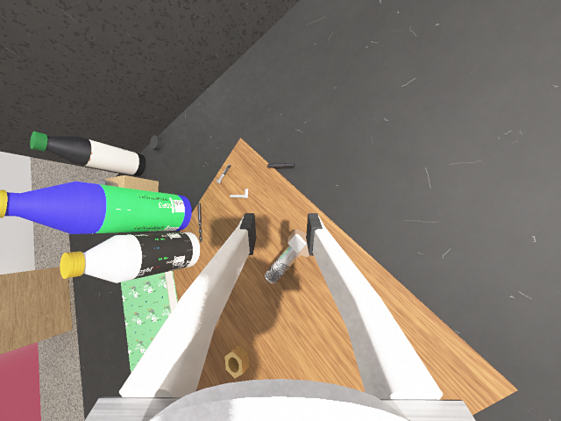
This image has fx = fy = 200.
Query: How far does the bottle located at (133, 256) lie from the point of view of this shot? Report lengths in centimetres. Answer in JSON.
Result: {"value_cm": 26.9}
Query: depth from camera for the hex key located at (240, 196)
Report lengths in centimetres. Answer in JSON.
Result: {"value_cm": 32.1}
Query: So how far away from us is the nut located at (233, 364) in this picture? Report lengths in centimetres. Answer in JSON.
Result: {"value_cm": 30.5}
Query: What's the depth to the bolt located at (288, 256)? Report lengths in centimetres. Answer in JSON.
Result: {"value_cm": 25.3}
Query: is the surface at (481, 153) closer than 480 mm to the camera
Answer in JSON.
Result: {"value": true}
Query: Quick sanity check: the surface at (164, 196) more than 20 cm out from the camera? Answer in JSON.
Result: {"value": true}
